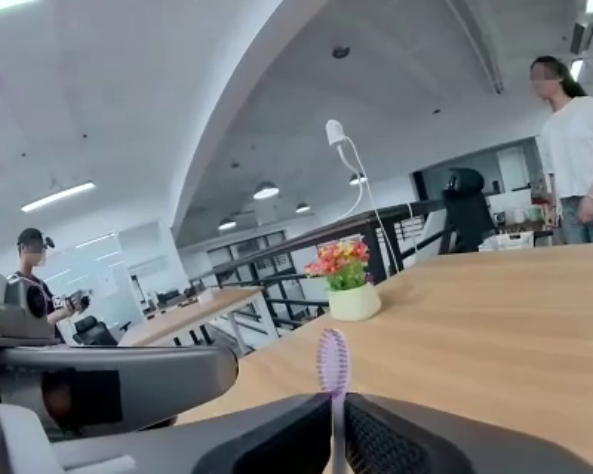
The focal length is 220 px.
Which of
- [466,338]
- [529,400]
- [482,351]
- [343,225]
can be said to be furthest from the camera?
[343,225]

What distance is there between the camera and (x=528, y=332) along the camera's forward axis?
0.192 metres

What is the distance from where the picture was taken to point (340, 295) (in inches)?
18.81

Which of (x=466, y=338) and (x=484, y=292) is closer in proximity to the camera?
(x=466, y=338)

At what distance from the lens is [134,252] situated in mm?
4059

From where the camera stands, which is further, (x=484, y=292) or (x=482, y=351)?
(x=484, y=292)

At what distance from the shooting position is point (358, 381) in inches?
10.35

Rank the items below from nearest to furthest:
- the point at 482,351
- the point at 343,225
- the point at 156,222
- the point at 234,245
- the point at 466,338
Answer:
the point at 482,351 < the point at 466,338 < the point at 343,225 < the point at 156,222 < the point at 234,245

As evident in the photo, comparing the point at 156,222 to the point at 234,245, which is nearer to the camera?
the point at 156,222

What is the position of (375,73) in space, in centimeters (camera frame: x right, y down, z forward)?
(117.1, -276.5, 325.0)

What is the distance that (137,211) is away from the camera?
4061 mm

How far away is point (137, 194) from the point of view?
4091mm

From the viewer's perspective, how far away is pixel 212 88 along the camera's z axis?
162.1 cm

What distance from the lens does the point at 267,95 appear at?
3.357 metres

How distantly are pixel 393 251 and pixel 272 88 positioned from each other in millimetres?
3364

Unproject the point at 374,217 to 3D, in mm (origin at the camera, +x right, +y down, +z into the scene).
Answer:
(304, -86, 856)

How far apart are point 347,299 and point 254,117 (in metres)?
4.101

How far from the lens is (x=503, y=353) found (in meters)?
0.185

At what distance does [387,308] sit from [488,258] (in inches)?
17.22

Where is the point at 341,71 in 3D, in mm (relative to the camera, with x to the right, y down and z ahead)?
(589, -2590, 3144)

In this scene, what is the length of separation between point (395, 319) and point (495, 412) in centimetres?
29.0

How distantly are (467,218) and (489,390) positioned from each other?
3.865ft

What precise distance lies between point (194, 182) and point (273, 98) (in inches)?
72.59
